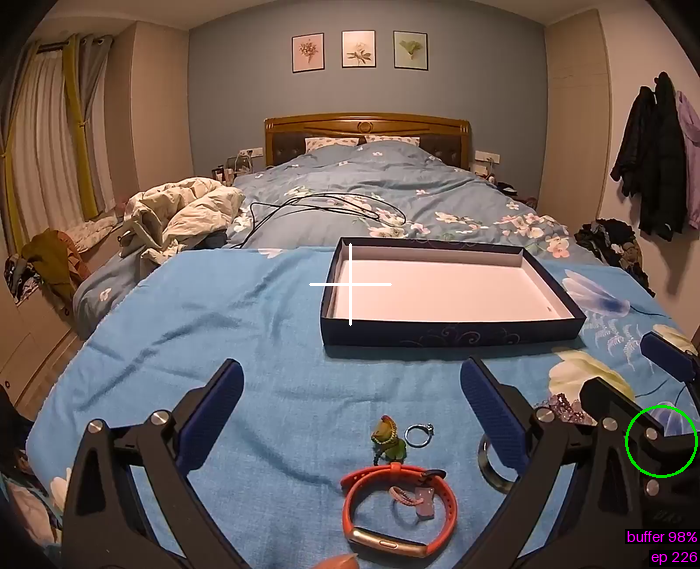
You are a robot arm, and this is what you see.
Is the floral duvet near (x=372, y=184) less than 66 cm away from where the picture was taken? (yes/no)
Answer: no
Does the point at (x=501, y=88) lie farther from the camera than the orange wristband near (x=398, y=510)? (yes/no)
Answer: yes
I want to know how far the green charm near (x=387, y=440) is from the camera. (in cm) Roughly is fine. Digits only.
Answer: 15
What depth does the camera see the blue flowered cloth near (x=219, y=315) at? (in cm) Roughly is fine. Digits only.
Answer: 27
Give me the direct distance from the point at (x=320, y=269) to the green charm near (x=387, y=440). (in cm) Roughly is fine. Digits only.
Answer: 26
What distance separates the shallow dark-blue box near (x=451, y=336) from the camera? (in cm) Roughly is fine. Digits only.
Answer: 23
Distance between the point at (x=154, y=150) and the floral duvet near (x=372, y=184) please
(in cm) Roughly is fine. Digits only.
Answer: 212
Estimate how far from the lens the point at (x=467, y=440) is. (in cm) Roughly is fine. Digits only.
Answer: 16
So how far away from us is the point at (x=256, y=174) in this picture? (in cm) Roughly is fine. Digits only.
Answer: 167
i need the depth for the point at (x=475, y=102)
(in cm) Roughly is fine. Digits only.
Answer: 180
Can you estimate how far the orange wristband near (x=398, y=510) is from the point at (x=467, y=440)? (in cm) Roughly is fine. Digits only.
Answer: 7
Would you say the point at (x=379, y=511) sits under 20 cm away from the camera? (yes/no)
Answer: yes
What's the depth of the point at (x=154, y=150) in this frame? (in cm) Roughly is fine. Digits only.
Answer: 173
